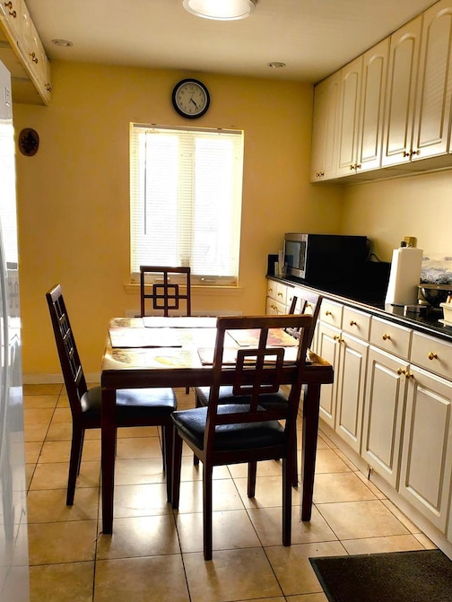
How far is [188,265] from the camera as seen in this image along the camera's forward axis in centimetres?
460

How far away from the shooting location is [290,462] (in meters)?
2.18

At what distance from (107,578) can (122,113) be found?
340 centimetres

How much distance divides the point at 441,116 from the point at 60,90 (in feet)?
9.20

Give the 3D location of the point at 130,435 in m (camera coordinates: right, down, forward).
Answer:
(-0.60, 0.84, 3.38)

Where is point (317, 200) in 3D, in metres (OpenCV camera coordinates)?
(0.78, -0.85, 4.68)

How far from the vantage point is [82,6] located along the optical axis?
3.12 metres

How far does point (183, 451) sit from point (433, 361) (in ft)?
5.26

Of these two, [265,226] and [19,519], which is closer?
[19,519]

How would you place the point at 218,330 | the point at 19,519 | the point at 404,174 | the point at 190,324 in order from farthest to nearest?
the point at 404,174, the point at 190,324, the point at 218,330, the point at 19,519

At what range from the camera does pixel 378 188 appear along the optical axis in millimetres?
4052

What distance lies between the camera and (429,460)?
222 cm

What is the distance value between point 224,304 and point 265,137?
1406 mm

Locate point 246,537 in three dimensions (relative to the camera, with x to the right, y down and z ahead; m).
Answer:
(0.09, 1.01, 2.27)

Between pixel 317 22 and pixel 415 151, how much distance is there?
94cm

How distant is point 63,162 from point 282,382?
2.95 meters

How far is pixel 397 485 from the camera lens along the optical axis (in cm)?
247

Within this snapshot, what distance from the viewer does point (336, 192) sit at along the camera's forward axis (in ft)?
15.4

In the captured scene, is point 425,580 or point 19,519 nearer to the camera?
point 19,519

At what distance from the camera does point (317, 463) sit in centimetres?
307

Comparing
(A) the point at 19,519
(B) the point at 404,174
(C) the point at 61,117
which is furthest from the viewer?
(C) the point at 61,117

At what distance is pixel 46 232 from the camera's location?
14.1ft
